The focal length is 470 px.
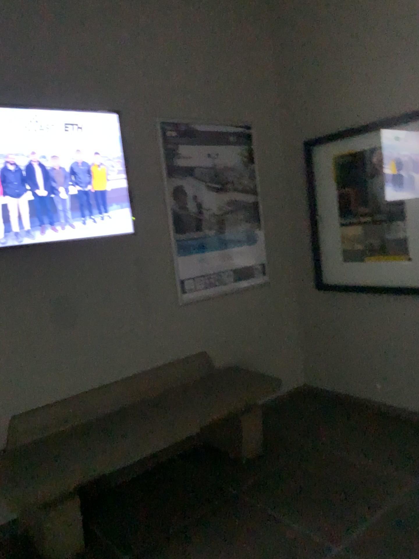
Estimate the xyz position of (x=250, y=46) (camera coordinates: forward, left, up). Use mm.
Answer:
(3520, -320, 1717)

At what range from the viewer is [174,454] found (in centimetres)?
301

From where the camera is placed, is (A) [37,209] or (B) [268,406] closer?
(A) [37,209]

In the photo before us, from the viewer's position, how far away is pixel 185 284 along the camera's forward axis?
10.3ft

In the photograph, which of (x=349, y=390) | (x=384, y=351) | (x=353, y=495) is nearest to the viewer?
(x=353, y=495)

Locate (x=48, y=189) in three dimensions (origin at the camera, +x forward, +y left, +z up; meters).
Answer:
(2.49, 0.86, 0.45)

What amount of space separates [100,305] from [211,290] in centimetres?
85

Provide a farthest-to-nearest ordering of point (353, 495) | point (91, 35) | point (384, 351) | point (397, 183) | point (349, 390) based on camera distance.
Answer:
point (349, 390), point (384, 351), point (397, 183), point (91, 35), point (353, 495)

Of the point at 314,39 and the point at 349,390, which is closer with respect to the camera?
the point at 314,39

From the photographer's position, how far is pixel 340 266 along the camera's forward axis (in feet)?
11.3

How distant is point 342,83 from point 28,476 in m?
3.01

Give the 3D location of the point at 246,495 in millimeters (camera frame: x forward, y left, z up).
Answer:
(2518, -206, -1200)

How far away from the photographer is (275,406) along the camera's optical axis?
3623 mm

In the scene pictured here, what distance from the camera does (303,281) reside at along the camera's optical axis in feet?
12.2

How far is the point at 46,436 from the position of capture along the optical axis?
2.46 meters

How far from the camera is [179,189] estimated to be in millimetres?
3104

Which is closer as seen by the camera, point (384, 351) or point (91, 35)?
point (91, 35)

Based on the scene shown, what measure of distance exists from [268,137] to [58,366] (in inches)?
89.0

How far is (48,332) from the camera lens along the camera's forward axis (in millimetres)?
2566

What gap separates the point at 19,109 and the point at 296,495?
249 cm

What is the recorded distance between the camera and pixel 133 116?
2865mm

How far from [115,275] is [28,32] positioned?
139cm

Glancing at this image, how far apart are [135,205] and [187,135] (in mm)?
655
